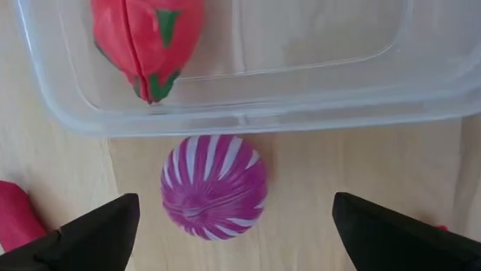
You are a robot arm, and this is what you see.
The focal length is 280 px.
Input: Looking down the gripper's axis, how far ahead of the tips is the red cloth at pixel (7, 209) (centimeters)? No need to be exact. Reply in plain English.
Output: Estimated 9 cm.
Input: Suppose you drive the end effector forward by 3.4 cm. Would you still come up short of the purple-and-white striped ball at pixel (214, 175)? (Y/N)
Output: N
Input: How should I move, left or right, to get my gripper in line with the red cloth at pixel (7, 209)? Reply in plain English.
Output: For the red cloth at pixel (7, 209), it's left.
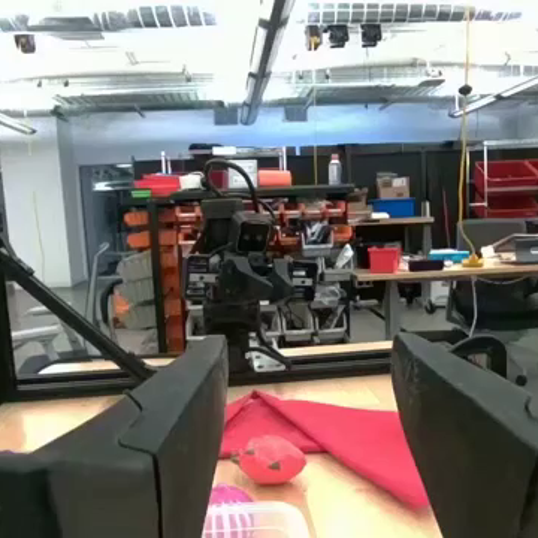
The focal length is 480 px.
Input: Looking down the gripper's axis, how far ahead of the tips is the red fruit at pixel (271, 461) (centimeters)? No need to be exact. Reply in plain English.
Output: Estimated 28 cm.
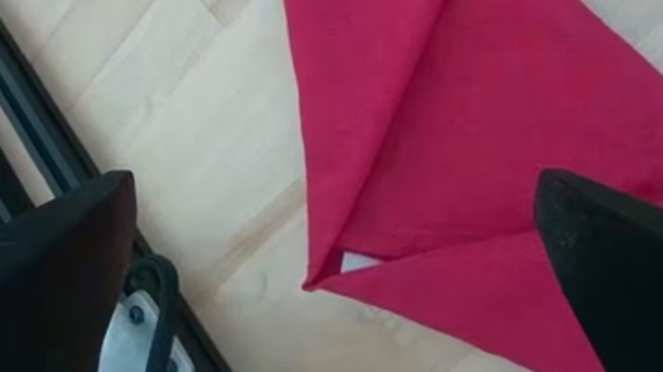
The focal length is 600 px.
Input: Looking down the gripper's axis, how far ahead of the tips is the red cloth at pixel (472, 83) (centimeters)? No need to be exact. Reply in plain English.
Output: Estimated 14 cm.
